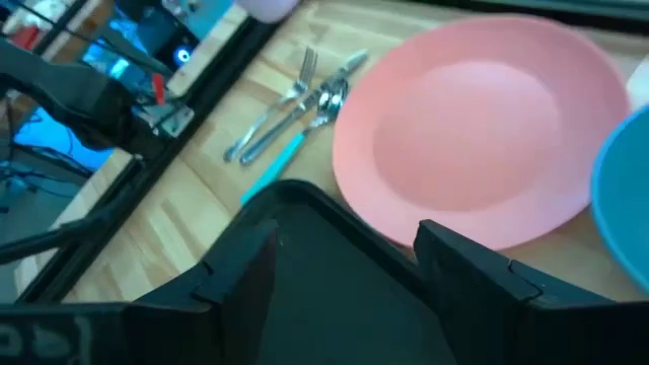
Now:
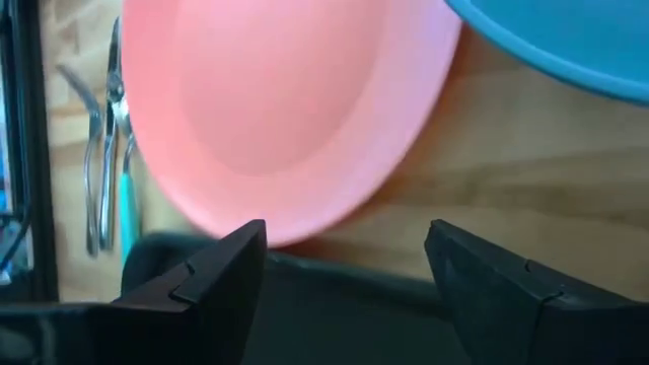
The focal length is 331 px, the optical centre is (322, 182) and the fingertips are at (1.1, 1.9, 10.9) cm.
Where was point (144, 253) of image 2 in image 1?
[274, 189]
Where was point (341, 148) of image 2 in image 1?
[470, 221]
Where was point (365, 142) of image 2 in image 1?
[489, 227]
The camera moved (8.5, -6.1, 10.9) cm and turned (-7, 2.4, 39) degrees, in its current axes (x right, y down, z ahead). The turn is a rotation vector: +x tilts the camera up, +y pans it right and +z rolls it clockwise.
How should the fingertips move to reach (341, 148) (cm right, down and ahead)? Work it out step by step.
Match in image 1: (470, 221)
Lens distortion: small
With the camera's turn undone = (470, 221) rotated by (7, -2.4, -39) degrees = (435, 87)
Parallax in x = 435 - 341 = 94 px
Pixels from centre = 435 - 322 = 113 px
Depth = (focal length * move right - pixels from centre * move ahead) / parallax = (331 * 8.5 - 113 * 10.9) / 94 = (2813.5 - 1231.7) / 94 = 1581.8 / 94 = 16.8 cm
Right of the camera = (x - centre x) * depth / focal length = (341 - 322) * 16.8 / 331 = 1.0 cm
Down from the camera = (y - centre y) * depth / focal length = (148 - 182) * 16.8 / 331 = -1.7 cm
From the fingertips = (right, down, depth) - fingertips = (1.0, -1.7, 16.8) - (1.1, 1.9, 10.9) = (-0.1, -3.6, 5.9) cm
If I closed now, would that point be between the fingertips? no
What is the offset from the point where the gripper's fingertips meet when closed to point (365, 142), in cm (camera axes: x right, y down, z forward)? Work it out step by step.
Match in image 1: (489, 227)
Lens distortion: small
With the camera's turn undone = (489, 227) rotated by (7, -2.4, -39) degrees = (453, 80)
Parallax in x = 453 - 365 = 88 px
Pixels from centre = 453 - 322 = 131 px
Depth = (focal length * move right - pixels from centre * move ahead) / parallax = (331 * 8.5 - 131 * 10.9) / 88 = (2813.5 - 1427.9) / 88 = 1385.6 / 88 = 15.7 cm
Right of the camera = (x - centre x) * depth / focal length = (365 - 322) * 15.7 / 331 = 2.0 cm
Down from the camera = (y - centre y) * depth / focal length = (142 - 182) * 15.7 / 331 = -1.9 cm
From the fingertips = (right, down, depth) - fingertips = (2.0, -1.9, 15.7) - (1.1, 1.9, 10.9) = (0.9, -3.8, 4.8) cm
If I closed now, would that point be between the fingertips? no
